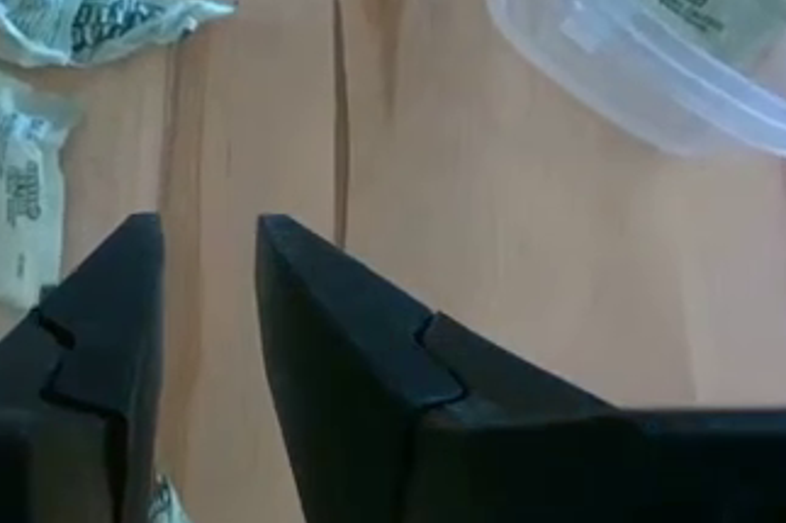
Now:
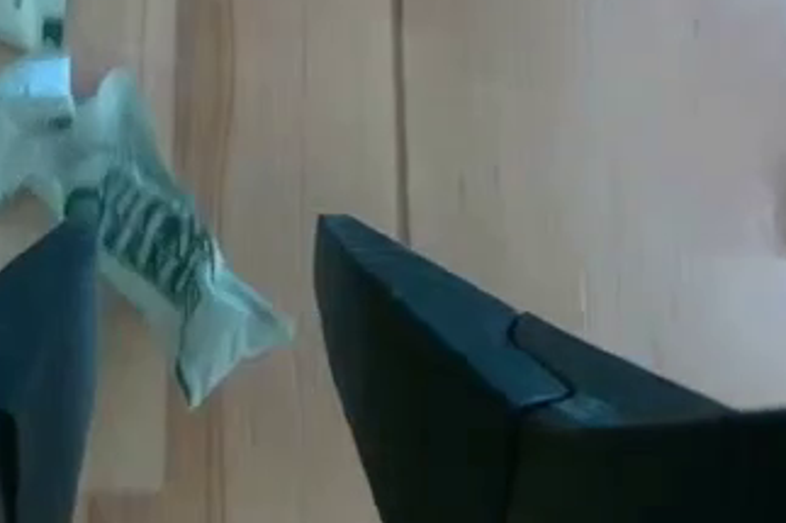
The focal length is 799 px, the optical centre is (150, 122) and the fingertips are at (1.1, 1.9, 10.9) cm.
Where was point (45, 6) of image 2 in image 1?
[42, 276]
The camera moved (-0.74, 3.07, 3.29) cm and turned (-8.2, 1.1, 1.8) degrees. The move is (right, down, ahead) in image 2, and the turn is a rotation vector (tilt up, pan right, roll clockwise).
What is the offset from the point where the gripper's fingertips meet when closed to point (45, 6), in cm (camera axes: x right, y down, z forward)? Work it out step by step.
In image 1: (42, 276)
Lens distortion: small
Corrected for the turn = (42, 276) rotated by (8.2, -1.1, -1.8) degrees = (31, 164)
Parallax in y = 164 - 6 = 158 px
Pixels from centre = 164 - 122 = 42 px
Depth = (focal length * move down - pixels from centre * move ahead) / parallax = (799 * 3.07 - 42 * 3.29) / 158 = (2452.93 - 138.18) / 158 = 2314.75 / 158 = 14.7 cm
Right of the camera = (x - centre x) * depth / focal length = (45 - 150) * 14.7 / 799 = -1.9 cm
Down from the camera = (y - centre y) * depth / focal length = (6 - 122) * 14.7 / 799 = -2.1 cm
Offset = (right, down, depth) - fingertips = (-1.9, -2.1, 14.7) - (1.1, 1.9, 10.9) = (-3.0, -4.0, 3.8) cm
Between the fingers? no
